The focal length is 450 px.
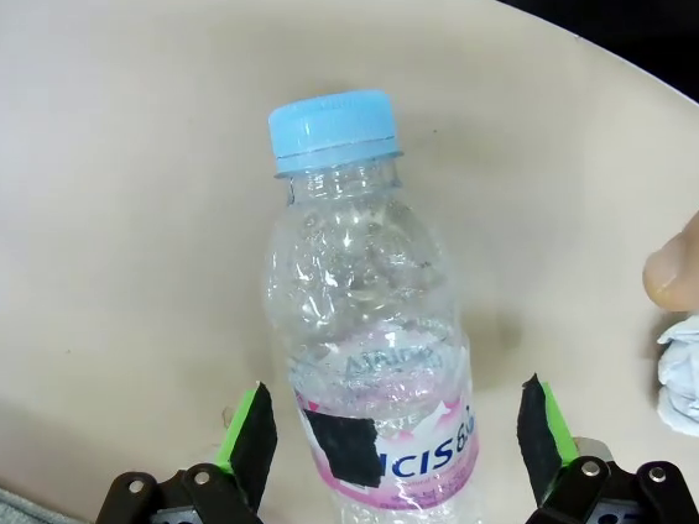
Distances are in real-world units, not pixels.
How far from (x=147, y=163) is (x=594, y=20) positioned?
0.16 m

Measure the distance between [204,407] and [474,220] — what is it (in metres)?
0.12

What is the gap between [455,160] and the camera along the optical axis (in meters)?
0.14

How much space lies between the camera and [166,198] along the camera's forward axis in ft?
0.46

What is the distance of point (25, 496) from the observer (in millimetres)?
180

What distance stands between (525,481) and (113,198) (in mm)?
201

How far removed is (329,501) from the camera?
17.3cm

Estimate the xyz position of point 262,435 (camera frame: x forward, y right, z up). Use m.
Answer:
(0.124, -0.026, -0.051)

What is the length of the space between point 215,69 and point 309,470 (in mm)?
152

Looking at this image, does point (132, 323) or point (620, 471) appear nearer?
point (620, 471)

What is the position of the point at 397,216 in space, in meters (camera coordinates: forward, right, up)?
(0.106, 0.011, 0.011)

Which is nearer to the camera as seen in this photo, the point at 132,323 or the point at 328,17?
the point at 328,17

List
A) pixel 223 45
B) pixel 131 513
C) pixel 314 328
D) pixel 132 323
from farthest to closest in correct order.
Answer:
pixel 132 323, pixel 223 45, pixel 314 328, pixel 131 513

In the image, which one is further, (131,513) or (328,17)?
(328,17)

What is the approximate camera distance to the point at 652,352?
0.511ft

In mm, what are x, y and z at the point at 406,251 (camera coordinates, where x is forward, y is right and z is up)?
(105, 13, 3)

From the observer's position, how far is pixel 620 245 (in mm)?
144

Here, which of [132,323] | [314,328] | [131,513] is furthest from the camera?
[132,323]

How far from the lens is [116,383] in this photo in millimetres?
158

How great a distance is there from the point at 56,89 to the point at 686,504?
0.722 ft

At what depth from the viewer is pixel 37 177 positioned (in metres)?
0.14

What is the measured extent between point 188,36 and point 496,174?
109mm

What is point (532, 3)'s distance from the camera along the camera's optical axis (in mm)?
128
